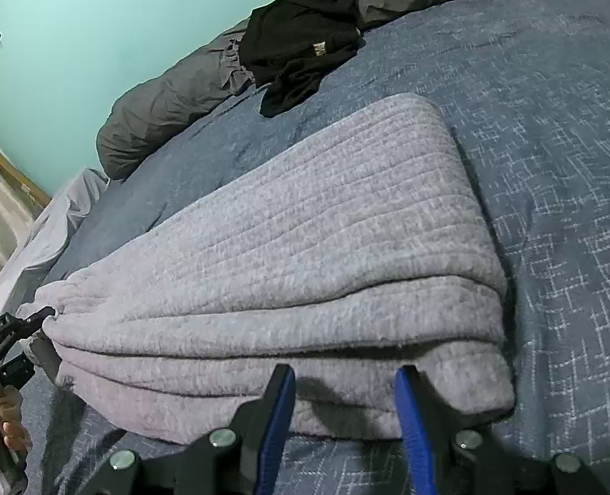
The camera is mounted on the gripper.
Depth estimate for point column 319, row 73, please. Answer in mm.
537 mm
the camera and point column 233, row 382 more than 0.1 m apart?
Yes
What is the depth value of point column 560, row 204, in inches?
5.4 in
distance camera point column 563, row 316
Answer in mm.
105 mm
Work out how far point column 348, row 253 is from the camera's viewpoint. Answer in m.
0.151 m
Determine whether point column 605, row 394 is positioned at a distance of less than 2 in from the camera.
No
